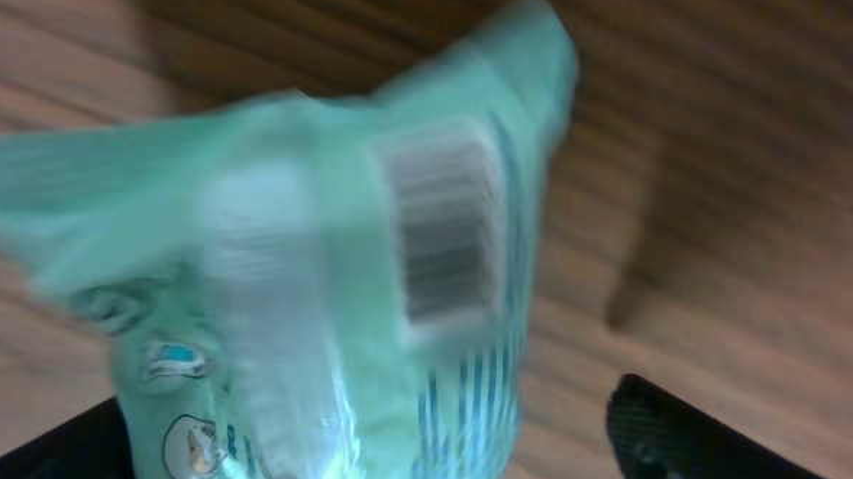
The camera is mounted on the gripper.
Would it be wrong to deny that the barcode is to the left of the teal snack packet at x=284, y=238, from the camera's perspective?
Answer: No
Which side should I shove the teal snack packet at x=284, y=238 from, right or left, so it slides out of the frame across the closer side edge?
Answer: Right
